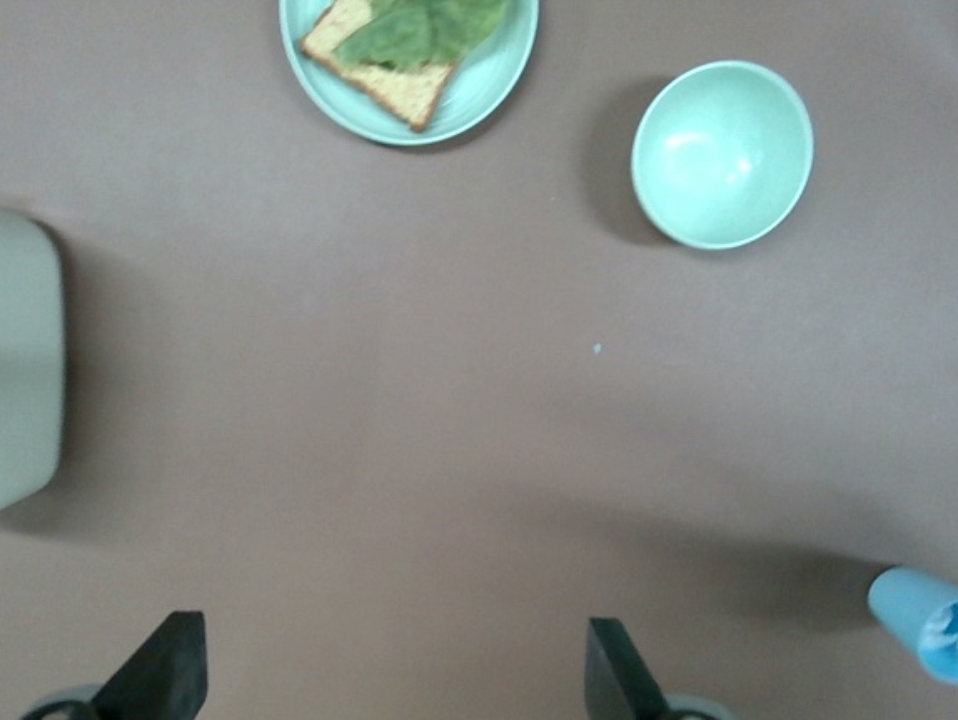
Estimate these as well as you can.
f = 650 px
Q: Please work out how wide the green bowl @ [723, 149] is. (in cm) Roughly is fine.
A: 14 centimetres
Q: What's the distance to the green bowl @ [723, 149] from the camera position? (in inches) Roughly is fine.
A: 21 inches
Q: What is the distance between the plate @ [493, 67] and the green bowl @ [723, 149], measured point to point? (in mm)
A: 199 millimetres
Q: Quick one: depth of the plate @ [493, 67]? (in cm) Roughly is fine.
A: 52 centimetres
